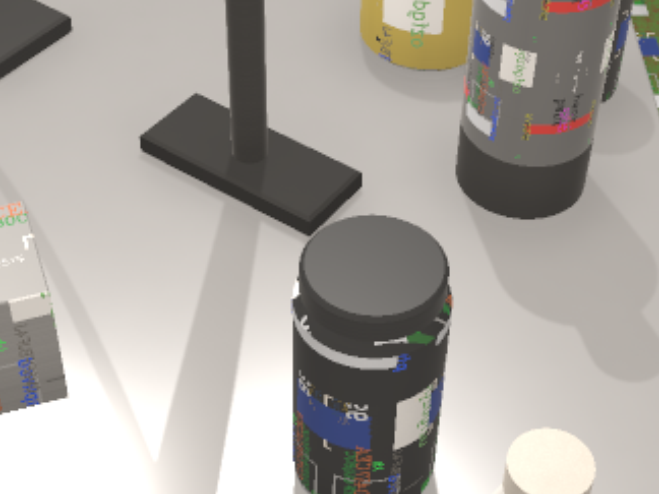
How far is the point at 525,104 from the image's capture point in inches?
27.90

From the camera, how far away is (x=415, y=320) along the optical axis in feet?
1.754

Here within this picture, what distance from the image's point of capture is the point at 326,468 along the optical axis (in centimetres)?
60.0

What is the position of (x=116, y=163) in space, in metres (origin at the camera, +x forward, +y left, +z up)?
(0.794, 0.122, 0.048)

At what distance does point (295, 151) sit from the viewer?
781 millimetres

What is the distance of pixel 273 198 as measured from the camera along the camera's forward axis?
0.753 metres

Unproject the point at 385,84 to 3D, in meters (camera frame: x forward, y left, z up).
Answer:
(0.851, -0.035, 0.102)

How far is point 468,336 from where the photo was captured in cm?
70.4

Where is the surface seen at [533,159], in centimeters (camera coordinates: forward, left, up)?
(73.4, -11.1, 4.7)

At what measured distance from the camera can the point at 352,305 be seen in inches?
20.97

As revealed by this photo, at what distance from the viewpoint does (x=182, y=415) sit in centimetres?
66.6

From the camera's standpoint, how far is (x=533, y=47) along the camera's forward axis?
0.682 metres
